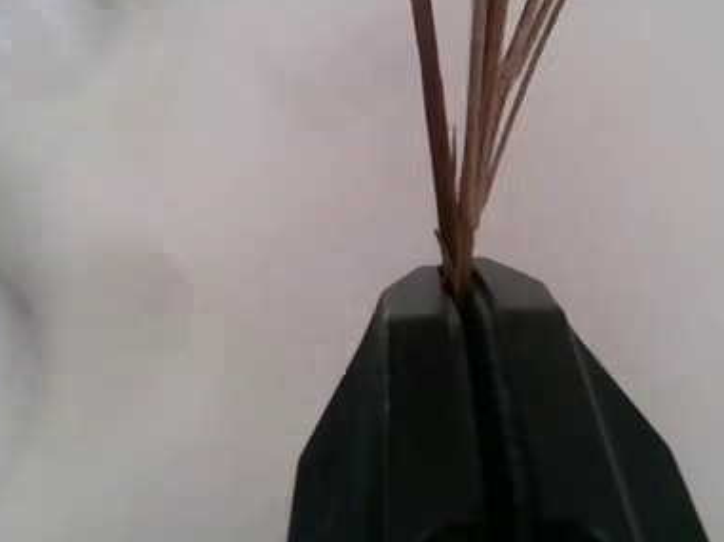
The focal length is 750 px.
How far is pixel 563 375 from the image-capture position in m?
0.070

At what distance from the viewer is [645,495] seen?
0.062 meters

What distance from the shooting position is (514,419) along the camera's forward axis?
0.066 metres

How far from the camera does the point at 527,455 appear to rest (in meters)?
0.063

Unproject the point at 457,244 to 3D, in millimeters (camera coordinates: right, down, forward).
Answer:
(12, -3, 91)

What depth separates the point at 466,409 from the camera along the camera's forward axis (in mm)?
67

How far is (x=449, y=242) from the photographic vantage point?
92 mm

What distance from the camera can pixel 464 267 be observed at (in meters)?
0.087

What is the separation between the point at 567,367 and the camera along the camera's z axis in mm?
71

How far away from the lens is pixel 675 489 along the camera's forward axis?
0.208 ft
